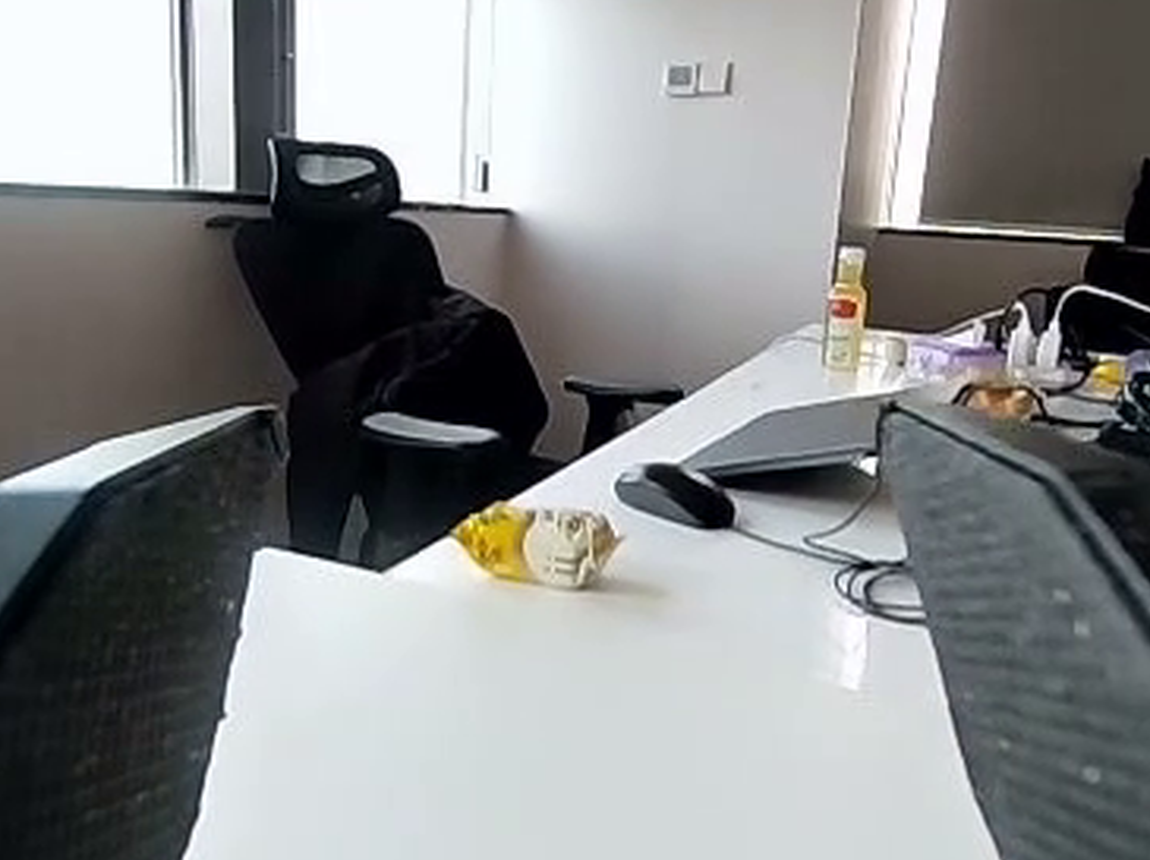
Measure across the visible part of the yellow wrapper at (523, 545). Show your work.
Actual size ≈ 9.7 cm
Edges: (457, 540), (611, 553)
Size in the image = √((611 - 457)² + (553 - 540)²) = 155 px
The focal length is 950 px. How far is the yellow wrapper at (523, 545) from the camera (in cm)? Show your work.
Depth = focal length · actual size / size in the image = 950 · 9.7 / 155 = 59.5 cm
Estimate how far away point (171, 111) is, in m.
1.719
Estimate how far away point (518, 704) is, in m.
0.463
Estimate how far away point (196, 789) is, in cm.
8.2
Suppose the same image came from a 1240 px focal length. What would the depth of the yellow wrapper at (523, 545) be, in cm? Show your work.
Depth = focal length · actual size / size in the image = 1240 · 9.7 / 155 = 77.6 cm
